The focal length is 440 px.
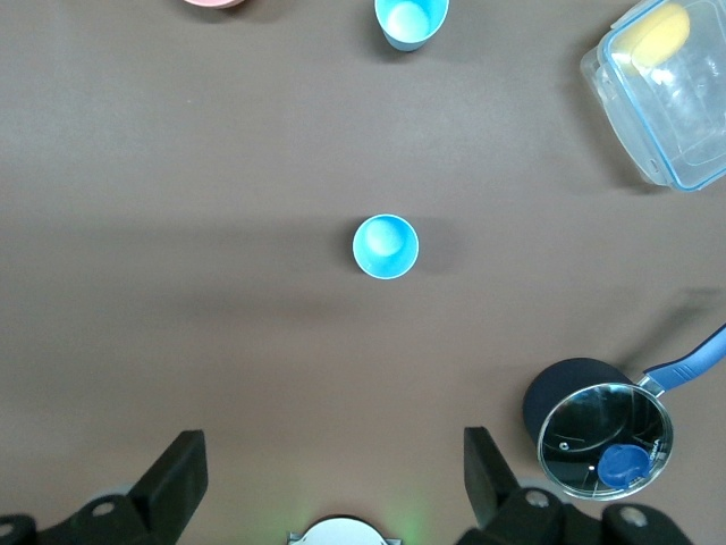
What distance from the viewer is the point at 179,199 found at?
1.939 ft

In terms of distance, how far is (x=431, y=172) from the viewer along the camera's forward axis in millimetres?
571

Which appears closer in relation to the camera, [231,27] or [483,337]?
[231,27]

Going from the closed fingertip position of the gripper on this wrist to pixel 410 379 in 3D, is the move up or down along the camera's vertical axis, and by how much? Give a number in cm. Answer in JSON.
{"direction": "down", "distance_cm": 9.4}

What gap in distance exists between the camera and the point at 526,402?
0.63 m

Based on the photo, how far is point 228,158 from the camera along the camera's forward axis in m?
0.58

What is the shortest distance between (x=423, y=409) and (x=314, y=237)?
299 millimetres

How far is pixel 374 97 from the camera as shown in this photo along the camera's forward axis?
1.807 ft

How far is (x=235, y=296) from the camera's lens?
2.039 ft

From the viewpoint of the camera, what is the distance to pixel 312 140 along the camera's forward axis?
22.32 inches

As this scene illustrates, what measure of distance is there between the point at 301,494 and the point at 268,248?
15.72 inches

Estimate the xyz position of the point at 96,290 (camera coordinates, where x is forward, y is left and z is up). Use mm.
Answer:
(627, 387, -23)

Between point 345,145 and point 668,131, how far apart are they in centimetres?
38.3

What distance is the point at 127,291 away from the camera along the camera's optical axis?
0.62 m

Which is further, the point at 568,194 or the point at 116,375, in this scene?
the point at 116,375

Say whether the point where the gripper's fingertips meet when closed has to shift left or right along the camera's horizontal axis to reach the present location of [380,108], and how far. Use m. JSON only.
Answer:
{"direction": "right", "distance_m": 0.029}

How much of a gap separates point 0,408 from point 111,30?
1.926ft

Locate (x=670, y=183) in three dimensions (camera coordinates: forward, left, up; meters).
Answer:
(0.516, -0.362, 0.108)

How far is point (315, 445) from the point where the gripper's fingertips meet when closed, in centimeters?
55.3

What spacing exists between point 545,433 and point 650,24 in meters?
0.49

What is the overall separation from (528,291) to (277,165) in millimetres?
379

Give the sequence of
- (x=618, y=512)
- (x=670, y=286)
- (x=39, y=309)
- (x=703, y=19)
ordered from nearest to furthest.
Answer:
(x=618, y=512)
(x=703, y=19)
(x=670, y=286)
(x=39, y=309)

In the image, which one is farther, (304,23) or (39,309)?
(39,309)

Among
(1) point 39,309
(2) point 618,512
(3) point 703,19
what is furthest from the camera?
(1) point 39,309

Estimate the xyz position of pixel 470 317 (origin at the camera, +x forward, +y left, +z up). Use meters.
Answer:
(0.615, -0.146, -0.060)

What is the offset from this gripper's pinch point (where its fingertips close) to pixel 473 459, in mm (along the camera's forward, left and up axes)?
(-31, -44, 3)

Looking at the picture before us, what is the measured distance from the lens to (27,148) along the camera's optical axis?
1.908 ft
